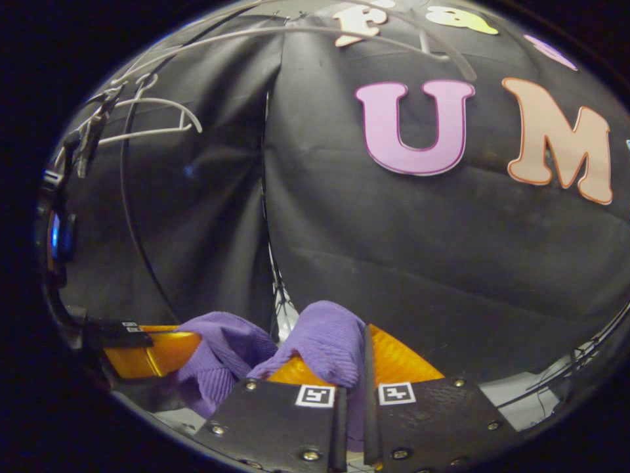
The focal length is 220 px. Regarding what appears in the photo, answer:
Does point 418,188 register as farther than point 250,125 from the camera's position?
No

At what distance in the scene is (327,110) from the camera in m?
0.51

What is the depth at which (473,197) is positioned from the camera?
0.36m

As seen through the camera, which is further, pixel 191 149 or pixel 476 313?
pixel 191 149

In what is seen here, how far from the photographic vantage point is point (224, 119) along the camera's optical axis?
52.2 cm

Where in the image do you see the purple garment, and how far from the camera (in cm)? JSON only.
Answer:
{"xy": [331, 345], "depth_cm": 10.6}

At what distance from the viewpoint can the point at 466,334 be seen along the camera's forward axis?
435mm

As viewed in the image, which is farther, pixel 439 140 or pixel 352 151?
pixel 352 151

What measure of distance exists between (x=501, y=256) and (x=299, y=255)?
24.87 inches

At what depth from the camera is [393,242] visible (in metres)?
0.52

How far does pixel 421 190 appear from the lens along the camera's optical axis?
439 millimetres

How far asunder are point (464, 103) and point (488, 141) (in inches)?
4.70

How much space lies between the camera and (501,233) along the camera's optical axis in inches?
13.26

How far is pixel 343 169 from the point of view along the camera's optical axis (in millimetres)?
547

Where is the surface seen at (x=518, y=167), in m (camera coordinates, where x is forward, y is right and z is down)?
(0.264, 0.431, -0.182)

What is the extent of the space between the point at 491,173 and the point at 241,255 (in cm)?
79.8

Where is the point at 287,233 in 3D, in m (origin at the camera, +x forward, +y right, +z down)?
(0.743, -0.098, -0.012)

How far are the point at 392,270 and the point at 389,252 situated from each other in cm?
5.9
